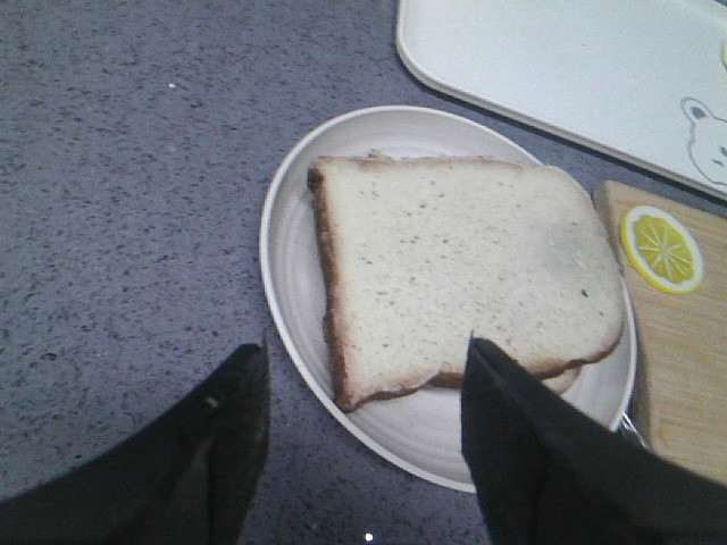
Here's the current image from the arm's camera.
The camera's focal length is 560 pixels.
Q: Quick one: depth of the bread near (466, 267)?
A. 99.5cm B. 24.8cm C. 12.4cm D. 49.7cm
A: B
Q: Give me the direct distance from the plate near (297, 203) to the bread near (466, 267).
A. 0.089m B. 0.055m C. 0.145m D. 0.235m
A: A
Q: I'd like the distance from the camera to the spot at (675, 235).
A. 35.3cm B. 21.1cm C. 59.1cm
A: A
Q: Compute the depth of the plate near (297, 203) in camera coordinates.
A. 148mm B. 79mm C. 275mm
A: C
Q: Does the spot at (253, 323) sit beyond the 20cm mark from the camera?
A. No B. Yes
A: B
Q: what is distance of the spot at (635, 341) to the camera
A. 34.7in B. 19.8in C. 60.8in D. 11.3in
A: D
